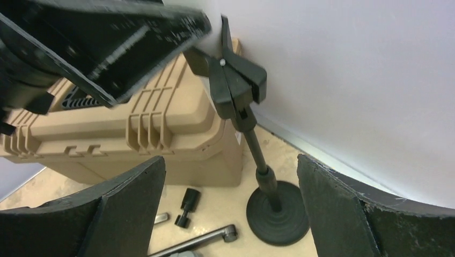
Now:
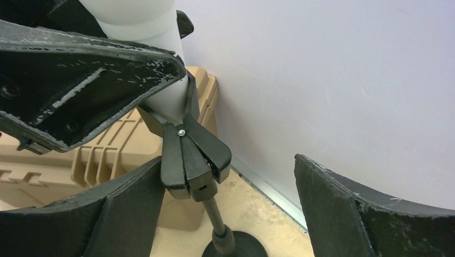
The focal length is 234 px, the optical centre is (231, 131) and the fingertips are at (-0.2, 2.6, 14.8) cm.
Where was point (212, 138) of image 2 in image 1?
[248, 63]
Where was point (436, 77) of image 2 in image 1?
out of view
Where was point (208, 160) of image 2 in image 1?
[248, 80]
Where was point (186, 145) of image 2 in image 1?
[228, 72]
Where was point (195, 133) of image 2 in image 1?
[233, 61]
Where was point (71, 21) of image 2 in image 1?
out of view
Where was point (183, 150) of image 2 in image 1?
[226, 75]
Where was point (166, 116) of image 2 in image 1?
[208, 53]
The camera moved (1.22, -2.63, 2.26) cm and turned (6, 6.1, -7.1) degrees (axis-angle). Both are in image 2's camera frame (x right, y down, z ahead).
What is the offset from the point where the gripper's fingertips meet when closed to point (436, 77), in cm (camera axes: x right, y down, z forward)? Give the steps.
Match in image 1: out of view, so can't triangulate
Depth ~ 15.7 cm
Right of the camera ~ 14.0 cm
Down from the camera ~ -3.7 cm
Offset = (right, down, depth) - fingertips = (14.0, -3.7, 15.7) - (-0.2, 2.6, 14.8) = (14.2, -6.3, 0.9) cm
Is that point where the fingertips would close? no
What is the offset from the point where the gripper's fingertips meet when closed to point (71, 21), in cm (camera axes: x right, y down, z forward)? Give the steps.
Match in image 1: out of view, so can't triangulate
Depth ~ 12.9 cm
Right of the camera ~ -9.0 cm
Down from the camera ~ -6.2 cm
Offset = (right, down, depth) - fingertips = (-9.0, -6.2, 12.9) - (-0.2, 2.6, 14.8) = (-8.8, -8.8, -1.9) cm
Is that point where the fingertips would close? no
